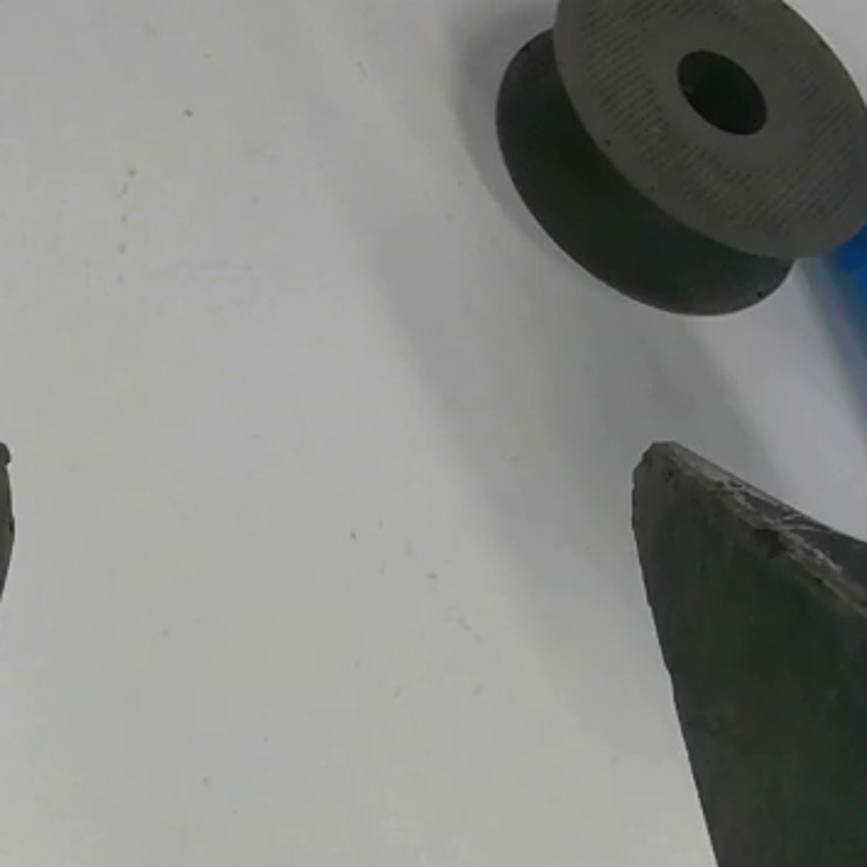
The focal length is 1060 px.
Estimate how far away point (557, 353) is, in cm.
52.0
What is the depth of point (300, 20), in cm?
56.3
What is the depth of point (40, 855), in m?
0.352
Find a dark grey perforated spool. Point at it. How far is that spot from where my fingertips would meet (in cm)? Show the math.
Where the fingertips would meet: pixel (321, 472), depth ≈ 14.9 cm
Dark grey perforated spool: pixel (682, 108), depth ≈ 53.0 cm
Ahead = object depth − fingertip depth = 53.0 − 14.9 = 38.1 cm
Right of the fingertips ≈ 17.7 cm
Down from the fingertips ≈ -13.4 cm
Distance = √(ahead² + right² + down²) = √(38.1² + 17.7² + (-13.4)²) = 44.1 cm
